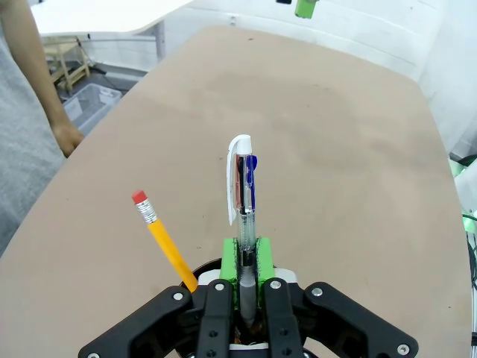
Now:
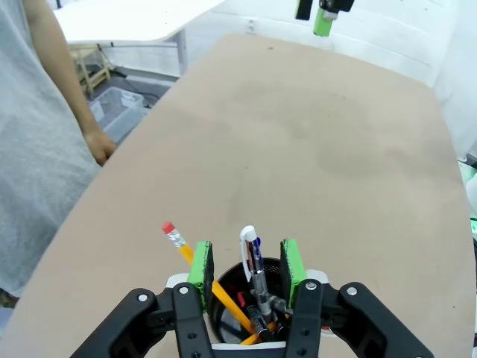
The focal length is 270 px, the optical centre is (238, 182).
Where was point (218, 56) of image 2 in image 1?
[195, 46]
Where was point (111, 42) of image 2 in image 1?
[88, 34]
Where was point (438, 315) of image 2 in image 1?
[433, 320]
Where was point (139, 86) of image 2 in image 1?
[118, 83]
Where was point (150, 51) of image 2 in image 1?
[130, 46]
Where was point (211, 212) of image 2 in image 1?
[179, 208]
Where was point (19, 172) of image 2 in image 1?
out of view
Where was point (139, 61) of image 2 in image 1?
[119, 57]
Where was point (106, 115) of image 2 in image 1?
[84, 112]
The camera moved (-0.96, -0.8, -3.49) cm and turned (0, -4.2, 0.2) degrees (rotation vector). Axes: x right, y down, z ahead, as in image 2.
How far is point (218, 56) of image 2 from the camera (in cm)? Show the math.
Match in image 1: (195, 46)
Lens distortion: too large to triangulate
Depth by eye ≈ 58.1 cm
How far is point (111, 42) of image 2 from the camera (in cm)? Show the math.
Match in image 1: (88, 34)
Lens distortion: too large to triangulate
Depth by eye ≈ 69.3 cm
